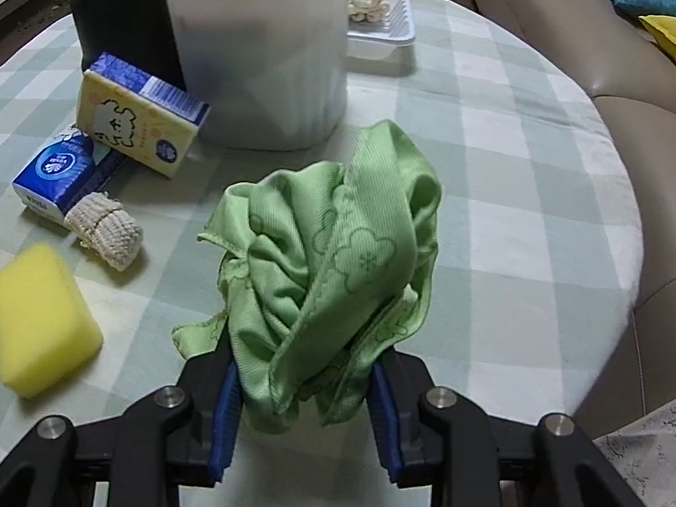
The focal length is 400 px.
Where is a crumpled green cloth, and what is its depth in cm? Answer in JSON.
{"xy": [333, 263], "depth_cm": 8.7}
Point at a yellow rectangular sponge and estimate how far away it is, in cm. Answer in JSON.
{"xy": [37, 317], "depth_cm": 15.4}
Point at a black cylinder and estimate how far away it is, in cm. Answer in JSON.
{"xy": [123, 14], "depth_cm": 20.2}
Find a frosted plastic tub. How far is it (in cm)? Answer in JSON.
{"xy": [262, 40], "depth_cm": 19.0}
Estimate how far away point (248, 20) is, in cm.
18.2
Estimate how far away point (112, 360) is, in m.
0.171
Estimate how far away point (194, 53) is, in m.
0.207
